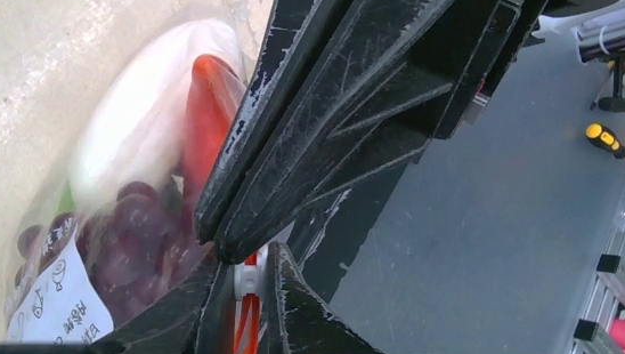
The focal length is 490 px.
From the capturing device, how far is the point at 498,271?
636 mm

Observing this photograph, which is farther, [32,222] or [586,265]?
[586,265]

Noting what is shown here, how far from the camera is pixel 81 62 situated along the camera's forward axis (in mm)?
365

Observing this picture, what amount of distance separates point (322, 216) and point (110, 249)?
0.955 ft

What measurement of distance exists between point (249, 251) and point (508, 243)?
1.953ft

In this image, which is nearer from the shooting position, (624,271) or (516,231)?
(516,231)

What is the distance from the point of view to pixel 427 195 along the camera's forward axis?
0.567 metres

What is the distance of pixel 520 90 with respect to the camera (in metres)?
0.676

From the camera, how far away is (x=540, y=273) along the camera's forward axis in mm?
687

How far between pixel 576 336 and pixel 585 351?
27mm

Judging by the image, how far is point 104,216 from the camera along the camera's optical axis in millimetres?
217

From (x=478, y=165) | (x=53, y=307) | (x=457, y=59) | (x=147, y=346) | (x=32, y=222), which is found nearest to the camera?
(x=147, y=346)

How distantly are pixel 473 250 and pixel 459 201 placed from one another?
65mm

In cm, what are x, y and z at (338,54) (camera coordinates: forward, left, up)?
(11.0, -0.5, 2.7)

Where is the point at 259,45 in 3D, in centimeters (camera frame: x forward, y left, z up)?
(45.7, 5.0, 12.3)

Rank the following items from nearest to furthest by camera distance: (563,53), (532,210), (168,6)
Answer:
1. (168,6)
2. (532,210)
3. (563,53)

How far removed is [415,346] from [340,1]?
50.2 cm

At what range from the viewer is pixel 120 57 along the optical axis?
382 mm

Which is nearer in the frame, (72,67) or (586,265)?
(72,67)

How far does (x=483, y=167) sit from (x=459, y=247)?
0.350 feet

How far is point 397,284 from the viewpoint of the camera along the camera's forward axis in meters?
0.536

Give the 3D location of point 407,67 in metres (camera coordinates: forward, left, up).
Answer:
(0.140, -0.026, 0.031)

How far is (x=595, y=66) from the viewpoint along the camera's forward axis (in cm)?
78.9
